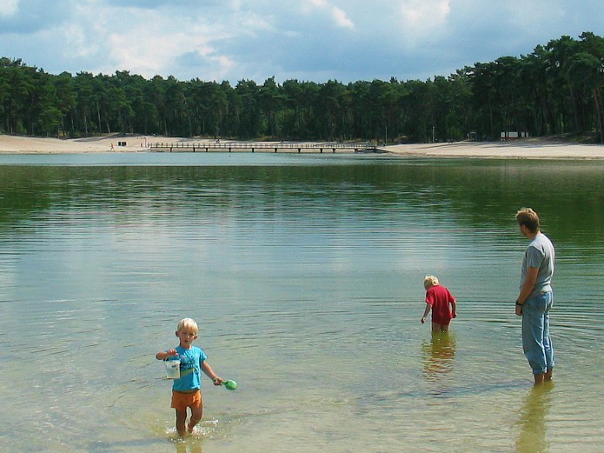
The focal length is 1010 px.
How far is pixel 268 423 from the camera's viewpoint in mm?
8591

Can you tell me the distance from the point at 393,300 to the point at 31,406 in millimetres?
6646

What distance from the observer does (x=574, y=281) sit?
16086 mm

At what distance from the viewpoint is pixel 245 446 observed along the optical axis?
8052 millimetres

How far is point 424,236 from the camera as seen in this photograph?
23.3m

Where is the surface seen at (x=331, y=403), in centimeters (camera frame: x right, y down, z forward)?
(27, 160, 911)

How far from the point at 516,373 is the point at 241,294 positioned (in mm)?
5500

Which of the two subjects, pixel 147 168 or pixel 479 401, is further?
pixel 147 168

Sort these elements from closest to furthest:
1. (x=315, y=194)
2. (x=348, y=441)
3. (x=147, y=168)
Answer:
1. (x=348, y=441)
2. (x=315, y=194)
3. (x=147, y=168)

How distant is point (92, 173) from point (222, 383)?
55.3 m

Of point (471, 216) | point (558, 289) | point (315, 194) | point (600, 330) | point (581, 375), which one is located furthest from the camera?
point (315, 194)

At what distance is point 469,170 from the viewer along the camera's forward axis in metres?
66.8

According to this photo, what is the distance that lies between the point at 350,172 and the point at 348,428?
188 feet

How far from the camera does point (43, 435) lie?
8.14 m

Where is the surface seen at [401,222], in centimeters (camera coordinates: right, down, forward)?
(268, -12, 2718)

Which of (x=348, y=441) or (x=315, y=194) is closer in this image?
(x=348, y=441)

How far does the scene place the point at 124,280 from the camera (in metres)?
16.0

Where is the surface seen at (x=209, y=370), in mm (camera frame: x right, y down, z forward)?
(-745, 1166, 8110)

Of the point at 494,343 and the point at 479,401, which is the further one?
the point at 494,343

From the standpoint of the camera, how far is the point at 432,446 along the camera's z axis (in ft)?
26.4

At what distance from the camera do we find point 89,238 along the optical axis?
22420 millimetres

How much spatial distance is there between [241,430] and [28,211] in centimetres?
2285

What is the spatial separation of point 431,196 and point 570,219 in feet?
35.6
